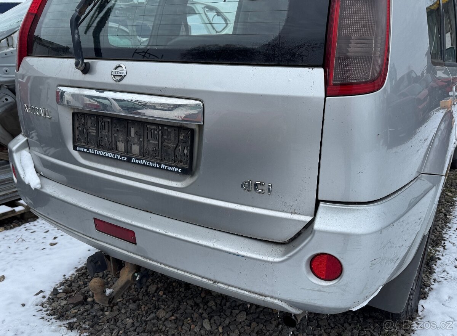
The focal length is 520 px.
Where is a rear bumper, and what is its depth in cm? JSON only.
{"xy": [246, 257], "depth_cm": 173.5}
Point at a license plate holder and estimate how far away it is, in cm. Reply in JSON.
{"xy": [134, 141], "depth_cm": 194.6}
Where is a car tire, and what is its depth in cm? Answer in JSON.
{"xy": [413, 290], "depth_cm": 235.0}
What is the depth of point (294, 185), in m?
1.669
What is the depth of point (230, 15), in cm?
177.4
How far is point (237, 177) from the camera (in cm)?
174.8
